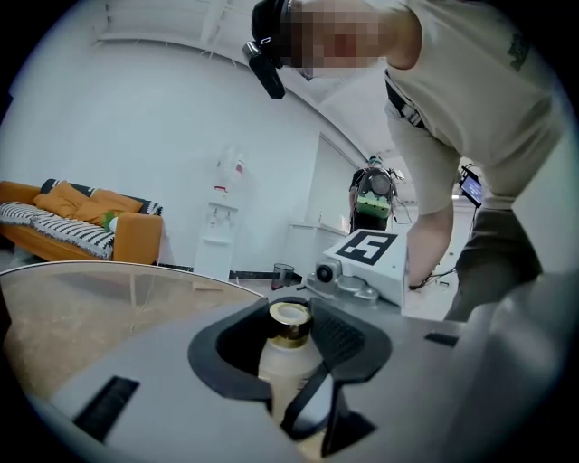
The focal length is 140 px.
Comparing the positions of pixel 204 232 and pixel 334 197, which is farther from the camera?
pixel 334 197

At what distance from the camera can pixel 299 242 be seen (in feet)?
5.530

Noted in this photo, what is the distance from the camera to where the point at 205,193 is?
3.772ft

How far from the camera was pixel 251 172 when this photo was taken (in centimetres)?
154.6

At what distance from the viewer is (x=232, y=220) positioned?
3.776 feet

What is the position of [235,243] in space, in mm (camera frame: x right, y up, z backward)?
(-599, -141, -1486)

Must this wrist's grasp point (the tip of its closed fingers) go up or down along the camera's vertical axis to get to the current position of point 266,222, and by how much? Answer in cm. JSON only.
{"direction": "up", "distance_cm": 17.1}

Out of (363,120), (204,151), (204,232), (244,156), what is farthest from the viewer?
(363,120)

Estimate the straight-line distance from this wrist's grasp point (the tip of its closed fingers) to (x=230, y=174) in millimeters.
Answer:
1319

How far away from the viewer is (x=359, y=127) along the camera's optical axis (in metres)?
2.208

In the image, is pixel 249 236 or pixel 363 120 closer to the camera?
pixel 249 236

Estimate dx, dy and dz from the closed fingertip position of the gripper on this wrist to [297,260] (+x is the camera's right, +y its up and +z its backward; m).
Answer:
(0.099, -0.318, -1.573)

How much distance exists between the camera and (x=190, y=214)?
1188 millimetres

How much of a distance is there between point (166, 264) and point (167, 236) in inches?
10.91

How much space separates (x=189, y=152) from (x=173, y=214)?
0.666 m

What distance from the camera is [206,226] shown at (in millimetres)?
1024

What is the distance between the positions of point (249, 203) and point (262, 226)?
0.324 m

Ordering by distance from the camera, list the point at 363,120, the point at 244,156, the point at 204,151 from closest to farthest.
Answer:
the point at 204,151 < the point at 244,156 < the point at 363,120

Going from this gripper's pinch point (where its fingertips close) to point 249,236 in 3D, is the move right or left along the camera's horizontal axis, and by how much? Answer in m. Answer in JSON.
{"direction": "left", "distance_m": 0.474}

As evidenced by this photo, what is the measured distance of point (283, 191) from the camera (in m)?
1.840

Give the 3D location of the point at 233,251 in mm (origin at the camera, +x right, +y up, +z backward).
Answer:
(-620, -233, -1477)

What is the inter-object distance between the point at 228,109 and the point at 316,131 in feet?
5.243

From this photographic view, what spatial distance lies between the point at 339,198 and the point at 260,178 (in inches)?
76.46

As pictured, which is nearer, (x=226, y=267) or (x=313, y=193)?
(x=226, y=267)

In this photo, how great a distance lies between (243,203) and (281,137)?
1.156 meters

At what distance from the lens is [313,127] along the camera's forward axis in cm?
215.1

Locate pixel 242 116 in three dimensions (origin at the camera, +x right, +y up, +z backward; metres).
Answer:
(-0.596, 1.476, -1.392)
